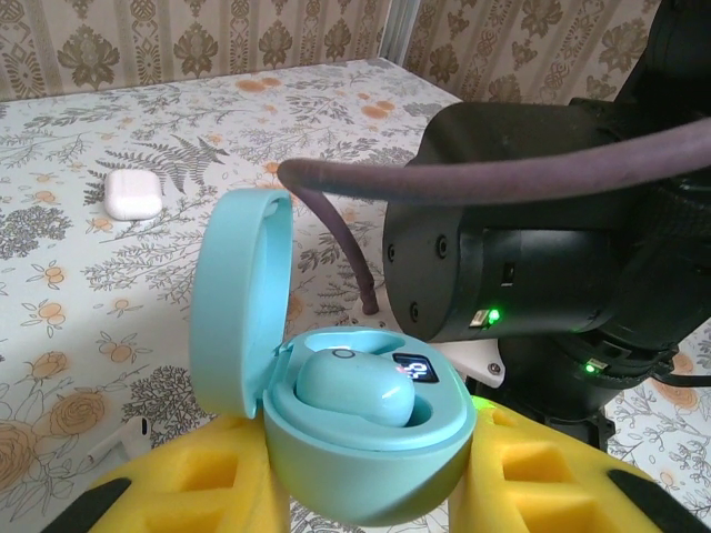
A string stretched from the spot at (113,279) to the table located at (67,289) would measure 3.0 cm.
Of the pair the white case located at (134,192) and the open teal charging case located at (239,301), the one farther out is the white case.
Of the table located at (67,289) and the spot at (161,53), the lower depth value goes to the table located at (67,289).
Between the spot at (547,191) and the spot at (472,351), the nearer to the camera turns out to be the spot at (547,191).
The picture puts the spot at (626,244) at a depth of 12.4 cm.
